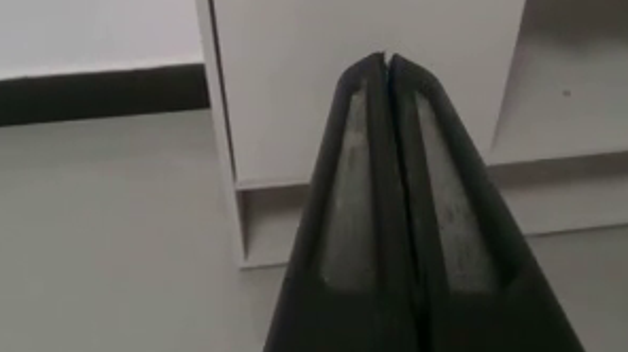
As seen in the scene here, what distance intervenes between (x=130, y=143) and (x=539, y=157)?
1.561ft

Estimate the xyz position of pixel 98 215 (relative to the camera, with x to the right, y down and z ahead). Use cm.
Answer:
(-23.9, 4.2, 78.8)

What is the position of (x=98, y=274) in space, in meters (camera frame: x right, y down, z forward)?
(-0.223, 0.101, 0.742)

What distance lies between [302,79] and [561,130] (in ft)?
0.996

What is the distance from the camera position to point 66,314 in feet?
2.349

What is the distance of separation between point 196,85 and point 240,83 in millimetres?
357

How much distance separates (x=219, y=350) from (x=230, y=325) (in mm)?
28

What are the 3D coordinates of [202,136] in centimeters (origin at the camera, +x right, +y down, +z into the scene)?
(-13.5, -5.0, 85.2)

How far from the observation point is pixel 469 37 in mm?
533

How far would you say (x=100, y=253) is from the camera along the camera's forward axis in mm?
758

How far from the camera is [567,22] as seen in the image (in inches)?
31.04

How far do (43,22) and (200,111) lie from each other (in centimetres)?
21.2

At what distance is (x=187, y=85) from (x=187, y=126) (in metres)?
0.051

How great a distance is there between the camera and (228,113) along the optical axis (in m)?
0.547

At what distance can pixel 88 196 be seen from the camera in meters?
0.802

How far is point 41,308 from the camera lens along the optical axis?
0.720m

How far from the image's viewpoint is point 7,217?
0.789m

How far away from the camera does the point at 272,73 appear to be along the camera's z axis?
52.2 centimetres
